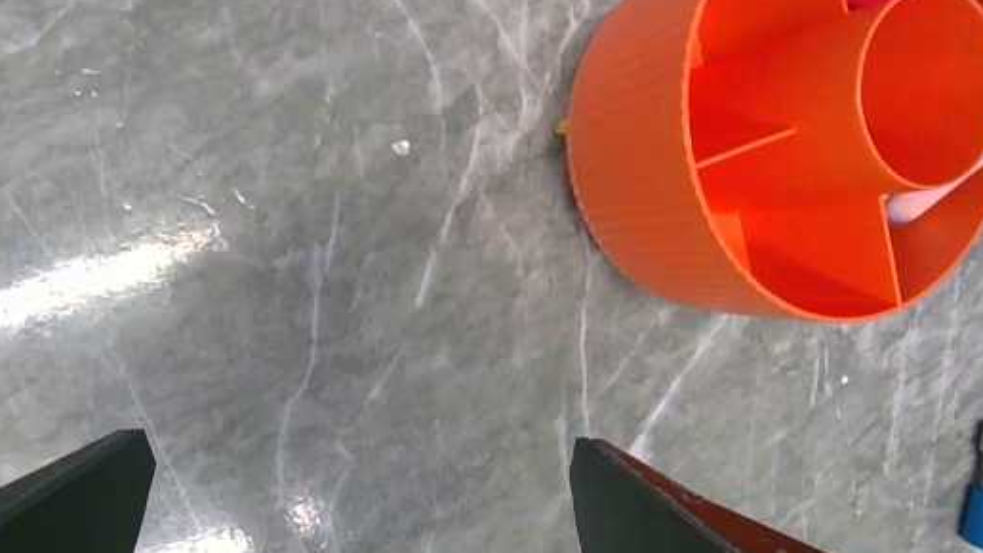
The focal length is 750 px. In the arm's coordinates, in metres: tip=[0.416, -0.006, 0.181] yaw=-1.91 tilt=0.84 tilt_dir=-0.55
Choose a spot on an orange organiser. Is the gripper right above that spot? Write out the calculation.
Orange organiser: at (747, 115)
Spot straight below the gripper: (285, 380)
Error right in the image ≈ 0.160 m
Error up in the image ≈ 0.102 m
Image right, in the arm's axes = (cos(yaw), sin(yaw)) = (cos(-1.91), sin(-1.91)) = (-0.333, -0.943)
Image up, in the arm's axes = (-sin(yaw), cos(yaw)) = (0.943, -0.333)
Move = error right × image right + error up × image up = 0.160 × (-0.333, -0.943) + 0.102 × (0.943, -0.333) = (0.043, -0.185) m
Goal = tip + move = (0.416, -0.006) + (0.043, -0.185) = (0.459, -0.191) m
Distance to move = √(0.043² + (-0.185)²) = 0.190 m
Lined up (within 0.02 m)? 0.190 ≥ 0.02, so no
